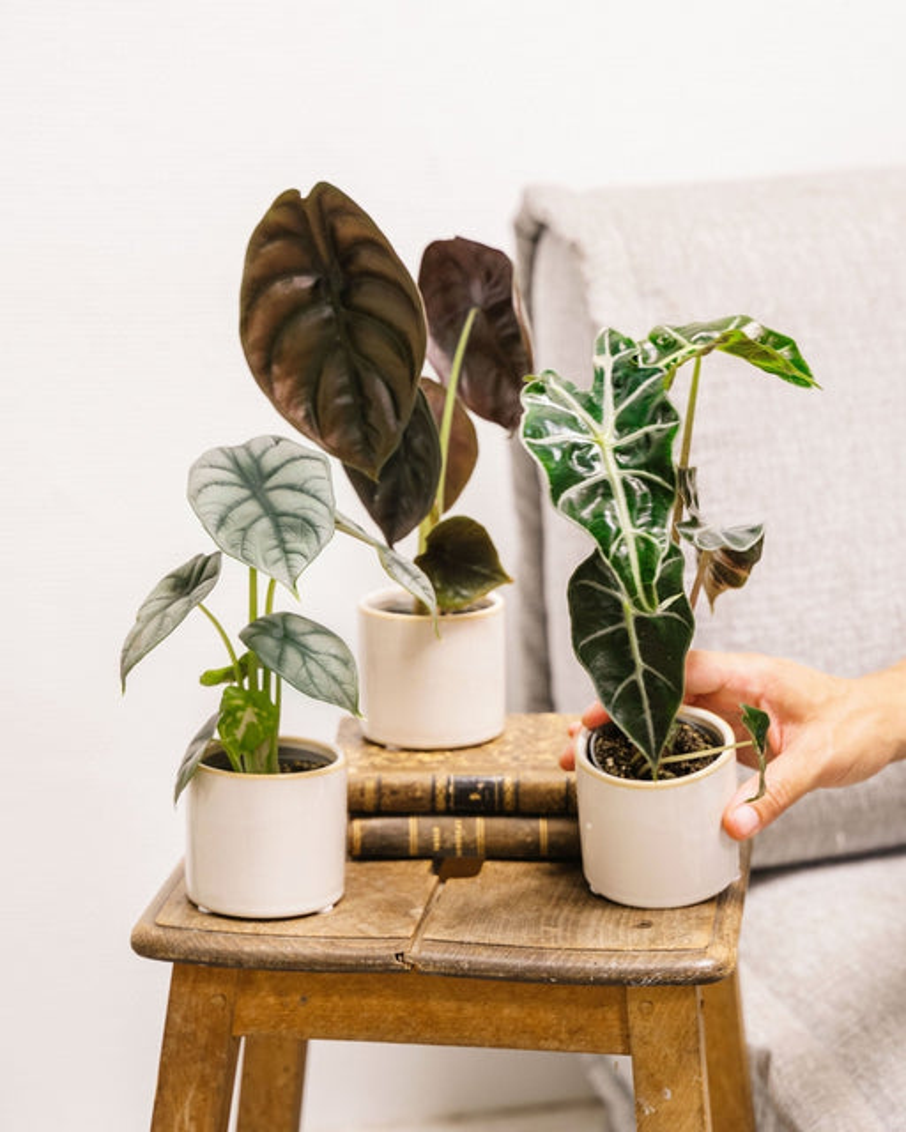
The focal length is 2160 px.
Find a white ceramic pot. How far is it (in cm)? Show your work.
Pixel: (659, 828)
Endpoints: (586, 878), (735, 779)
Size in pixels = √((735 - 586)² + (878 - 779)²) = 179 px
Physical size ≈ 11.5 cm
Distance from the camera = focal length × physical size / size in pixels = 2160 × 11.5 / 179 = 138.8 cm
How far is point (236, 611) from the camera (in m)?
1.938
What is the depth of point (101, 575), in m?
1.899
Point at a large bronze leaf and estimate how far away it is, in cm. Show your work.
Pixel: (333, 324)
Endpoints: (294, 190), (372, 476)
Size in pixels = √((372 - 294)² + (476 - 190)²) = 296 px
Physical size ≈ 18.4 cm
Distance from the camera = focal length × physical size / size in pixels = 2160 × 18.4 / 296 = 134.3 cm
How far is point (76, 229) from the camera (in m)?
1.846
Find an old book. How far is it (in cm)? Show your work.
Pixel: (464, 773)
Endpoints: (349, 779), (574, 775)
Size in pixels = √((574 - 349)² + (779 - 775)²) = 225 px
Physical size ≈ 16.0 cm
Distance from the camera = focal length × physical size / size in pixels = 2160 × 16.0 / 225 = 153.6 cm
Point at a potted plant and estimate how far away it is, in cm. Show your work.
Pixel: (650, 604)
Endpoints: (655, 328), (655, 906)
Size in pixels = 906 - 328 = 578 px
Physical size ≈ 35.9 cm
Distance from the camera = focal length × physical size / size in pixels = 2160 × 35.9 / 578 = 134.2 cm
